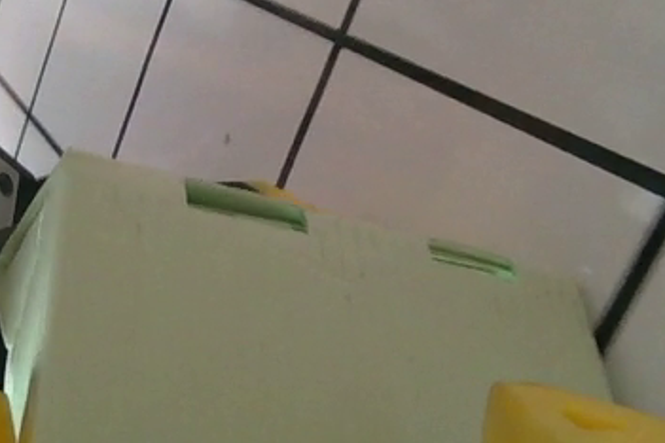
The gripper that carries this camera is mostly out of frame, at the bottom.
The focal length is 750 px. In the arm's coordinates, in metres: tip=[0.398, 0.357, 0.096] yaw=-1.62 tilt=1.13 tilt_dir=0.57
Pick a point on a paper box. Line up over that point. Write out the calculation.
Paper box: at (271, 353)
Going straight down, the gripper lands at: (583, 424)
Gap right in the image ≈ 0.000 m
Gap up in the image ≈ 0.009 m
Image right, in the arm's axes = (cos(yaw), sin(yaw)) = (cos(-1.62), sin(-1.62)) = (-0.049, -0.999)
Image up, in the arm's axes = (-sin(yaw), cos(yaw)) = (0.999, -0.049)
Move = gap right × image right + gap up × image up = 0.000 × (-0.049, -0.999) + 0.009 × (0.999, -0.049) = (0.009, 0.000) m
New position = tip + move = (0.398, 0.357) + (0.009, 0.000) = (0.407, 0.357) m
Length of the move = √(0.009² + 0.000²) = 0.009 m
Lined up before the move (within 0.02 m)? 0.009 < 0.02, so yes
